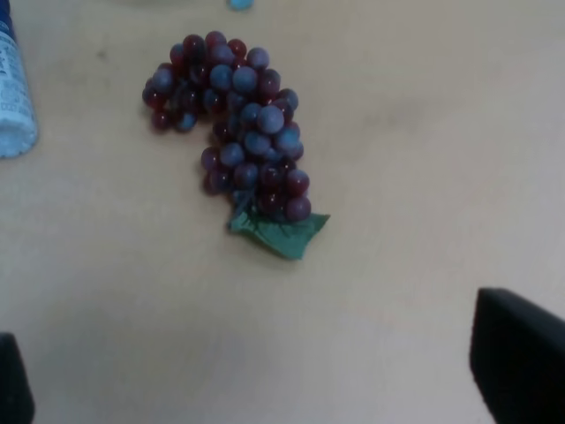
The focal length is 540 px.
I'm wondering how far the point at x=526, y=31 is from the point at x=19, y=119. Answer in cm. Somewhere around 43.6 centimeters.
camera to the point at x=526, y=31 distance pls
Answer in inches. Maybe 19.3 inches.
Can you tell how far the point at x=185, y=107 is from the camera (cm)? Roughly 42.6 centimeters.
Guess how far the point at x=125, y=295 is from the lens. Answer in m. Looks like 0.386 meters.
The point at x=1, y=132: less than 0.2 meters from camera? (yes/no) no
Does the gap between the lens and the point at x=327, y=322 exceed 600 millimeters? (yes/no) no
